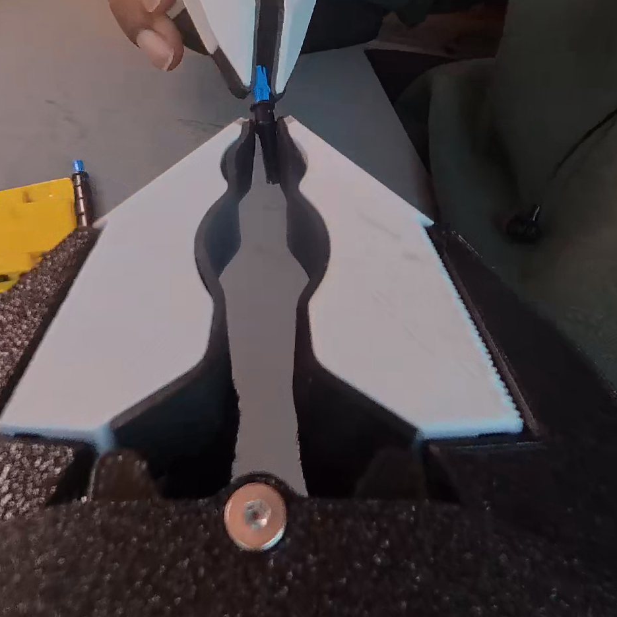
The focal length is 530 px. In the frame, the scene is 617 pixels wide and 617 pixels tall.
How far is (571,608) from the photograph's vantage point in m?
0.055

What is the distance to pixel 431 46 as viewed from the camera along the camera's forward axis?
42.1 cm

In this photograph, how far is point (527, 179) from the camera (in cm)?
25.3

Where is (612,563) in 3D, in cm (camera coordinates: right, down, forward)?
(2.9, 2.3, 6.2)

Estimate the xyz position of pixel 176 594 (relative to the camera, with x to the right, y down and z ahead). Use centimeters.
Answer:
(-1.2, 2.4, 5.4)

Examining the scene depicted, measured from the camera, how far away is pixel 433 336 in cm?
8.0

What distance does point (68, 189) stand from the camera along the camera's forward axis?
208 mm

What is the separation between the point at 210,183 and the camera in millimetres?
103

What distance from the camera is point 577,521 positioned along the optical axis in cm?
6.5

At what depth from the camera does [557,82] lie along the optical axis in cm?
24.1

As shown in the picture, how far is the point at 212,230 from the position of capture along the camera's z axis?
0.313ft

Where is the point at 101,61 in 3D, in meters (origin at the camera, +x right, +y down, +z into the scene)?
(-0.115, -0.135, 0.262)
